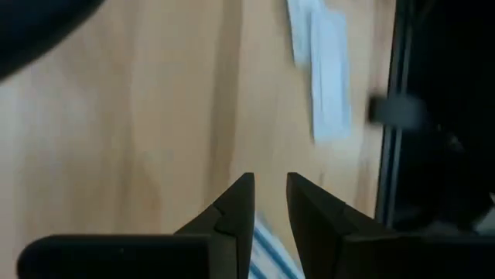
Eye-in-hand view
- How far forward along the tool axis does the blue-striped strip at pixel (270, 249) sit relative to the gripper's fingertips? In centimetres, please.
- approximately 4.0 cm
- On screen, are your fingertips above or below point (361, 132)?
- below
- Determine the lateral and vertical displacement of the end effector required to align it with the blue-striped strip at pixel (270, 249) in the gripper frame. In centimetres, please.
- right 0.4 cm, down 7.3 cm
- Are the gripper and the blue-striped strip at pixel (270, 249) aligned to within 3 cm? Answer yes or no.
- no
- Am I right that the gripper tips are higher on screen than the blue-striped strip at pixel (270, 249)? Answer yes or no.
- yes
